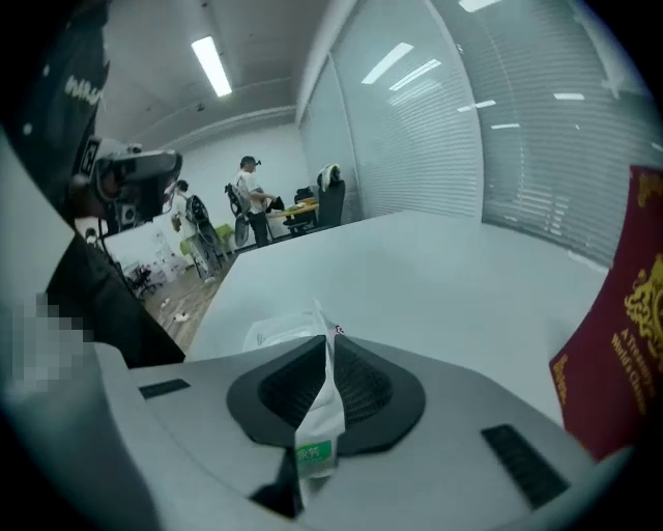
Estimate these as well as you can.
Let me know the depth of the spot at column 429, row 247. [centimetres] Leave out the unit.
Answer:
40.6
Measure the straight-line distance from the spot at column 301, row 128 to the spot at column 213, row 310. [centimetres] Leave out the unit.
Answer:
344.4
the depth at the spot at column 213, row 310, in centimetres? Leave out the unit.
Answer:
31.2
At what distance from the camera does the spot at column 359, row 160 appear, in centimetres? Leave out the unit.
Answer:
123.0
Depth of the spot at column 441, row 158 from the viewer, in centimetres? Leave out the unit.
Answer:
57.6
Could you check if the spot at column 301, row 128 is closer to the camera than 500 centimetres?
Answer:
Yes.
